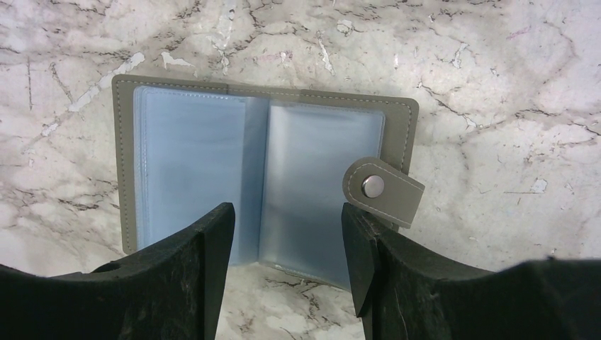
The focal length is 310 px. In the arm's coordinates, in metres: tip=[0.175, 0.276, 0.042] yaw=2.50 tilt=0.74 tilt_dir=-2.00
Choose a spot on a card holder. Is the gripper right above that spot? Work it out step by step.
Card holder: at (246, 146)
Where the gripper would land: (292, 204)
Offset right in the image ≈ -0.021 m
Offset up in the image ≈ 0.031 m
Image right, in the arm's axes = (cos(yaw), sin(yaw)) = (cos(2.50), sin(2.50)) = (-0.801, 0.598)
Image up, in the arm's axes = (-sin(yaw), cos(yaw)) = (-0.598, -0.801)
Move = offset right × image right + offset up × image up = -0.021 × (-0.801, 0.598) + 0.031 × (-0.598, -0.801) = (-0.002, -0.037) m
New position = tip + move = (0.175, 0.276) + (-0.002, -0.037) = (0.173, 0.239) m
Distance to move = √((-0.002)² + (-0.037)²) = 0.037 m
Lined up (within 0.02 m)? 0.037 ≥ 0.02, so no
